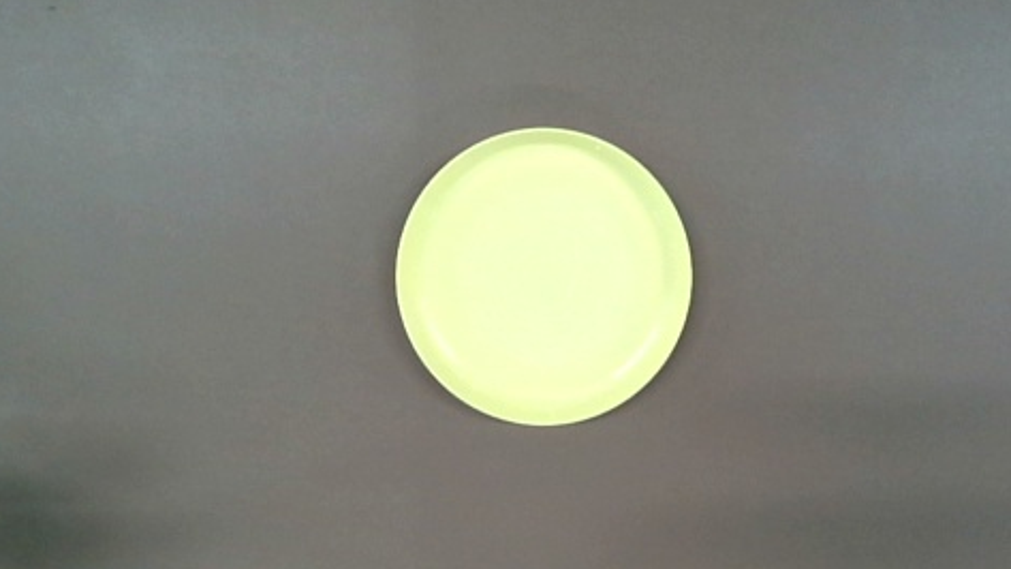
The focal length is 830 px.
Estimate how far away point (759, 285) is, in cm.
53.5
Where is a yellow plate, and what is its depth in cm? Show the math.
Pixel: (541, 272)
Edge pixels: (396, 277), (691, 277)
Span in the image = 691 − 396 = 295 px
True span ≈ 18.6 cm
Distance from the camera = focal length × true span / span in the image = 830 × 18.6 / 295 = 52.3 cm
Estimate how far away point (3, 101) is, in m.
0.516
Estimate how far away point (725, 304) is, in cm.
53.8
